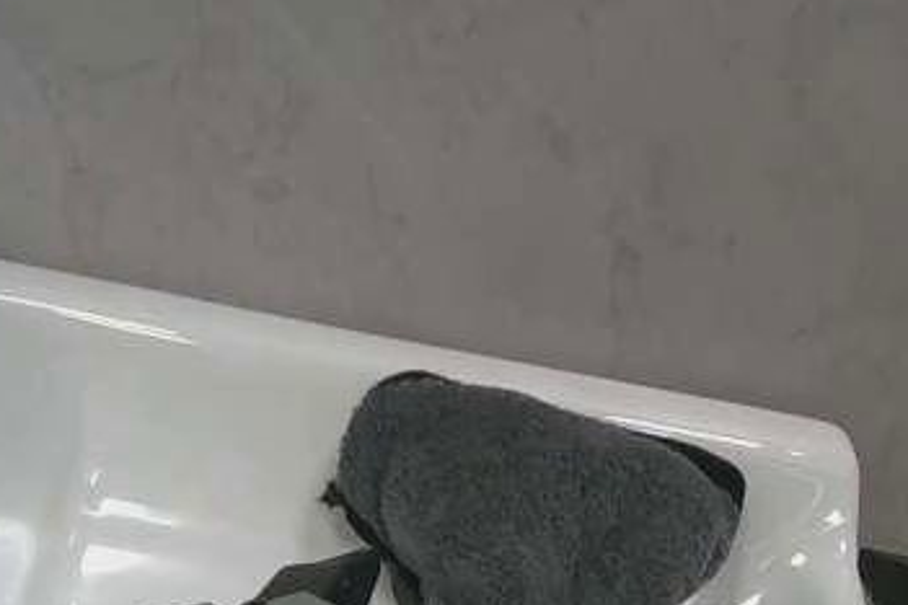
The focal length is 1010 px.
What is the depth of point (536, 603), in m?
0.218
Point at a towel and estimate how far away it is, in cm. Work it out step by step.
Pixel: (536, 518)
Endpoints: (333, 474), (698, 591)
Apparent size = √((698 - 333)² + (591 - 474)²) = 383 px
Real size ≈ 9.6 cm
Distance from the camera = focal length · real size / apparent size = 1010 · 9.6 / 383 = 25.3 cm
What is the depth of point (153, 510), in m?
0.273
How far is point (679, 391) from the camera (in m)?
0.314
